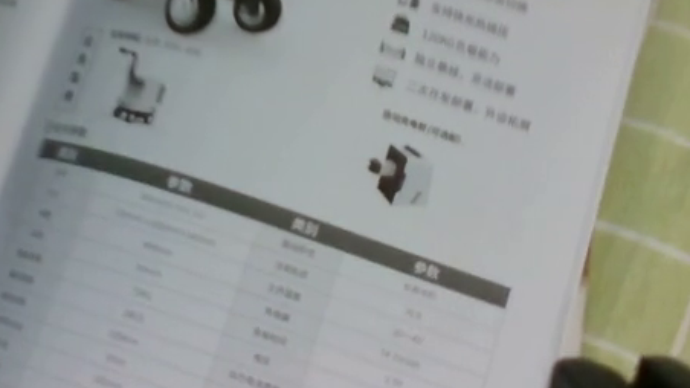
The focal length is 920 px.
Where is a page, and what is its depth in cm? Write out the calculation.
Location: (278, 278)
Opposite edges: (25, 141), (562, 321)
Apparent span = sqrt((562 - 25)^2 + (321 - 141)^2) = 566 px
Actual span ≈ 20.0 cm
Depth = focal length * actual span / apparent span = 920 * 20.0 / 566 = 32.5 cm
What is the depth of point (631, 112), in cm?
33.3
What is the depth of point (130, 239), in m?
0.325
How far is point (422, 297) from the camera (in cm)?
31.2
